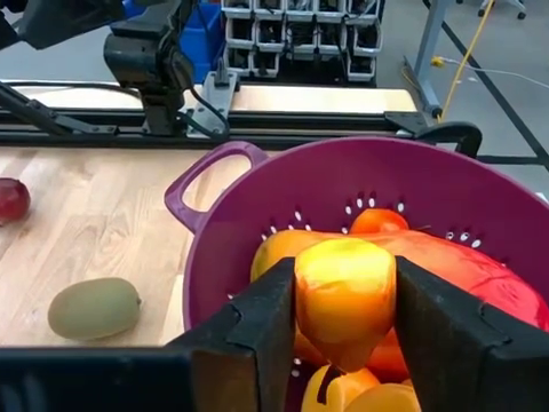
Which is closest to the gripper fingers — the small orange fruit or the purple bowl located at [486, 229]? small orange fruit
